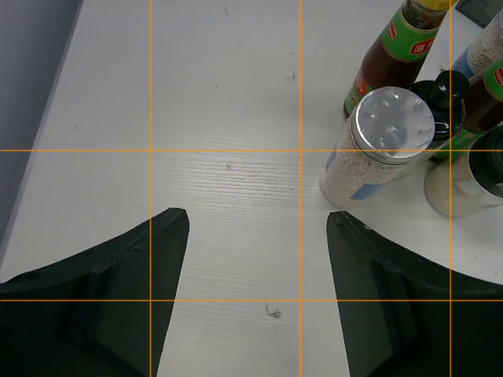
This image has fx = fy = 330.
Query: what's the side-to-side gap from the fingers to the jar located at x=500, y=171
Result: 191 mm to the right
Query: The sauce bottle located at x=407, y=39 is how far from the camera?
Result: 255 mm
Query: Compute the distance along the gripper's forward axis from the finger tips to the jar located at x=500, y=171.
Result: 92 mm
